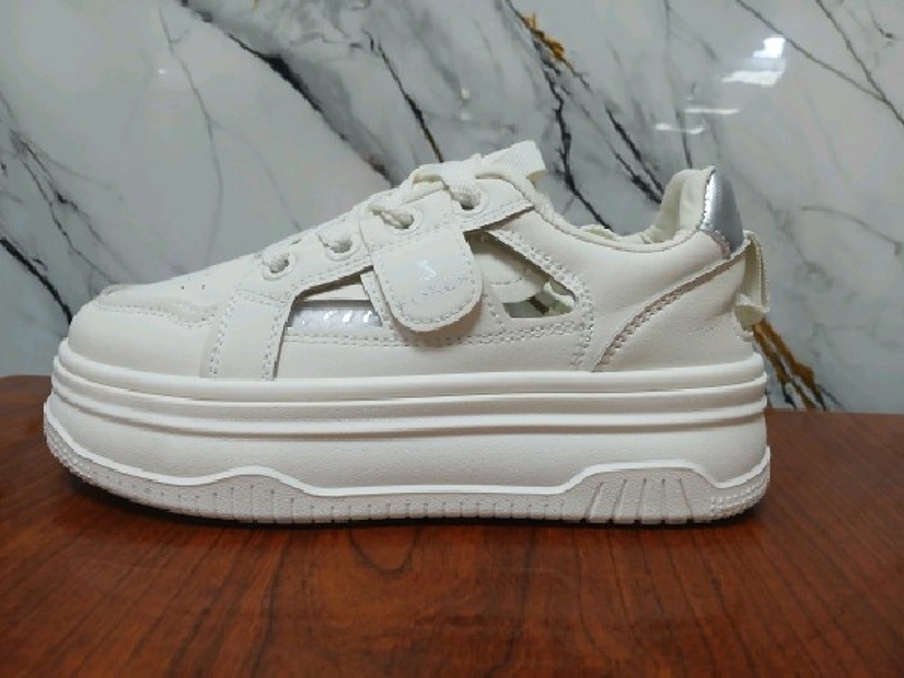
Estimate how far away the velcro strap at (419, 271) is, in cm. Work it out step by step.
Endpoints: (383, 296), (475, 260)
Physical span ≈ 3.2 cm
Span in pixels = √((475 - 383)² + (296 - 260)²) = 99 px
Focal length ≈ 680 px
Depth = focal length · physical span / span in pixels = 680 · 3.2 / 99 = 22.0 cm
